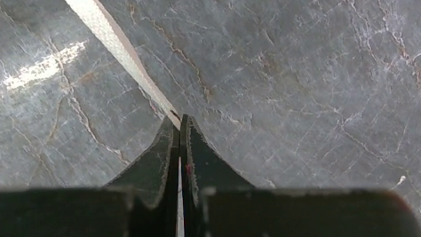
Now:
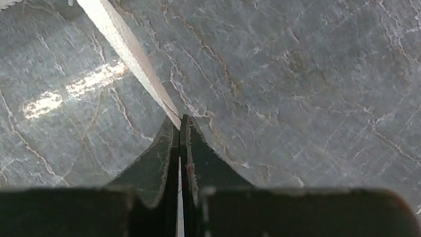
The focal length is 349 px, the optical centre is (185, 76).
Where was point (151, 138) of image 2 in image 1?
[119, 150]
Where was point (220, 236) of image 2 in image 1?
on the gripper
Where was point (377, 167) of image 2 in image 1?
[345, 165]
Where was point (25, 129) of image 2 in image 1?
out of view
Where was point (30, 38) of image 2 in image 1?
out of view
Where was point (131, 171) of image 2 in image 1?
on the gripper
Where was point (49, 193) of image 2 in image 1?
on the gripper
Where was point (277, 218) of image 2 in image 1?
on the gripper
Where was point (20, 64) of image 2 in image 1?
out of view
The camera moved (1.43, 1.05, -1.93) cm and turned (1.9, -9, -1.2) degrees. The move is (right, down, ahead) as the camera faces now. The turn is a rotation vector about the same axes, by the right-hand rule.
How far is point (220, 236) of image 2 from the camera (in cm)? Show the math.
Same point in image 1: it moves with the camera, so can't triangulate
Depth ≈ 3.2 cm
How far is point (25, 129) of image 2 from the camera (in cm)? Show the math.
Same point in image 1: out of view, so can't triangulate
Depth ≈ 23.2 cm
